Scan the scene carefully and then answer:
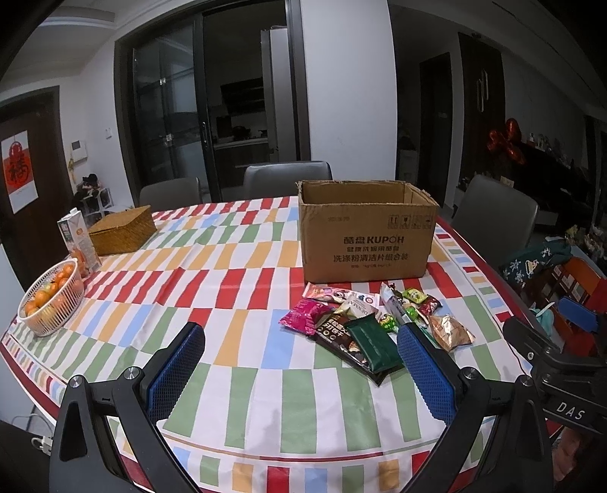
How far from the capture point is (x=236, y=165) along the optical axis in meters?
3.40

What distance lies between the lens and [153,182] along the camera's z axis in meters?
1.69

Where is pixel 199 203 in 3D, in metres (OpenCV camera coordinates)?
(-0.427, -0.231, 0.899)

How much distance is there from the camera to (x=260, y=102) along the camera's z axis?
3.00 m

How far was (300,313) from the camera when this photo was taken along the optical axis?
1.076 feet

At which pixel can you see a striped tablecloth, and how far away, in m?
(242,288), 0.425 m

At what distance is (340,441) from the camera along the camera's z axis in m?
0.19

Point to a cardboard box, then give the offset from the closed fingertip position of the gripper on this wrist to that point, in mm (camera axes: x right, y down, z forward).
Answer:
(366, 231), offset (104, -76, 226)

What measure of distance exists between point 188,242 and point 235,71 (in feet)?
11.70

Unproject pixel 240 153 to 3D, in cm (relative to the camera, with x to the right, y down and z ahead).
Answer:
(-94.2, -162.5, 330.1)

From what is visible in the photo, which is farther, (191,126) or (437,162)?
(437,162)

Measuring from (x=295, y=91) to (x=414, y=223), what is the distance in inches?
54.12

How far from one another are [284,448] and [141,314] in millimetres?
355

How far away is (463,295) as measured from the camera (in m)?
0.36

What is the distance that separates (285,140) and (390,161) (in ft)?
2.56

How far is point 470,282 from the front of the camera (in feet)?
1.26

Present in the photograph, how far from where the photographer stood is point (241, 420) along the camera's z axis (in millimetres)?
218

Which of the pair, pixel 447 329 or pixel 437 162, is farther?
pixel 437 162

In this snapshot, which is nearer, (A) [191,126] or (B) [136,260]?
(B) [136,260]
